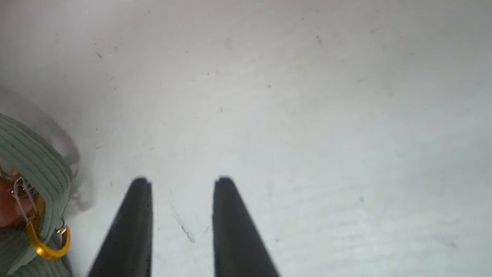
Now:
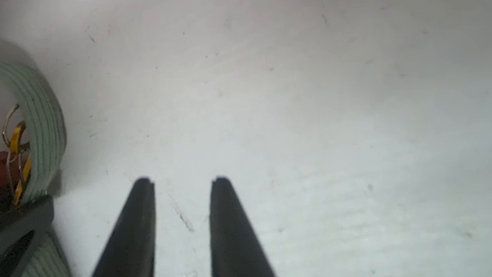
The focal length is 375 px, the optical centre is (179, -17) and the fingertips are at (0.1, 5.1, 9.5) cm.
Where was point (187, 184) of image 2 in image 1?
[188, 196]
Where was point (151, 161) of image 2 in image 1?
[154, 173]
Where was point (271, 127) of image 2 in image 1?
[269, 141]
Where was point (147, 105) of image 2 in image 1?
[151, 120]
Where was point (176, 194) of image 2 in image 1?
[177, 205]
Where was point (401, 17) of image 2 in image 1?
[389, 39]
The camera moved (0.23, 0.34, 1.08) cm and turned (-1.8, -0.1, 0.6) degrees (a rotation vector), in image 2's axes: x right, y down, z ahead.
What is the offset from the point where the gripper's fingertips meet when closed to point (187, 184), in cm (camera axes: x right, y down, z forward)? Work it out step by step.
In image 1: (188, 196)
Lens distortion: small
With the camera's turn undone = (188, 196) rotated by (1.8, 0.1, -0.6) degrees = (191, 181)
Disparity in x = 191 − 187 = 4 px, too small to triangulate
Depth by eye ≈ 17.0 cm
Right of the camera ≈ 0.3 cm
Down from the camera ≈ 8.5 cm
From the fingertips = (right, down, depth) − fingertips = (0.3, 8.5, 17.0) − (0.1, 5.1, 9.5) = (0.2, 3.4, 7.5) cm
Between the fingers? no
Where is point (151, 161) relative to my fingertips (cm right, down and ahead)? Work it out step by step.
In image 1: (154, 173)
Lens distortion: small
With the camera's turn undone = (154, 173) rotated by (1.8, 0.1, -0.6) degrees = (157, 159)
Disparity in x = 157 − 151 = 6 px, too small to triangulate
Depth by eye ≈ 17.8 cm
Right of the camera ≈ -1.4 cm
Down from the camera ≈ 7.9 cm
From the fingertips = (right, down, depth) − fingertips = (-1.4, 7.9, 17.8) − (0.1, 5.1, 9.5) = (-1.5, 2.8, 8.3) cm
Between the fingers? no
